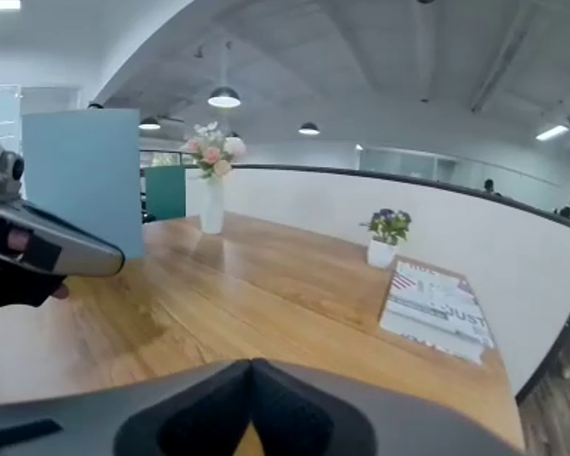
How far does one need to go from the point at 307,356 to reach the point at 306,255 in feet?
1.12

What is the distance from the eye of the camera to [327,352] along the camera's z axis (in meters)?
0.24

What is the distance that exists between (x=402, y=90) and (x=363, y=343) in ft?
20.40

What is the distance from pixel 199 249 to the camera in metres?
0.51

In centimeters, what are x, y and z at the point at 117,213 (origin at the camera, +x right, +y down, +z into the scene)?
(-34.5, -3.8, 36.9)

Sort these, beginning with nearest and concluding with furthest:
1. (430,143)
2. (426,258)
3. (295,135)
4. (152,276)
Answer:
(152,276) < (426,258) < (430,143) < (295,135)

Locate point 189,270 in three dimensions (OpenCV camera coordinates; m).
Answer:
(-0.188, 0.083, 0.389)

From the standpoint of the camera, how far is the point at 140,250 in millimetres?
419

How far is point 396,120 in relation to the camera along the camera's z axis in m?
4.86

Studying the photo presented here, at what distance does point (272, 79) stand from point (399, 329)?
5570 mm

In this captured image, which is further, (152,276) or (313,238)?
(313,238)

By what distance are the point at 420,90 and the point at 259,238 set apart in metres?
5.79

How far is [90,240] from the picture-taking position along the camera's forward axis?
123 mm

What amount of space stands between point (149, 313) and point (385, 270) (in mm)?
509

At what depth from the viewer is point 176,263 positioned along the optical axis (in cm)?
41.2

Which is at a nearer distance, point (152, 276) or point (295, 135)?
point (152, 276)

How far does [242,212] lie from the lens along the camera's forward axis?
97.4 centimetres

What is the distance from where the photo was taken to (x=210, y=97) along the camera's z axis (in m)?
3.05

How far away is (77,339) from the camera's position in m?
0.17

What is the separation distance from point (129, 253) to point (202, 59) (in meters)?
4.49

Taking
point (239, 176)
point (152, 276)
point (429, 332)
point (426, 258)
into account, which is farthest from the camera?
point (239, 176)

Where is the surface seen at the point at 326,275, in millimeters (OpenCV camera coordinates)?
(90, 99, 452)

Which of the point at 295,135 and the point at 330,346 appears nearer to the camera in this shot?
the point at 330,346
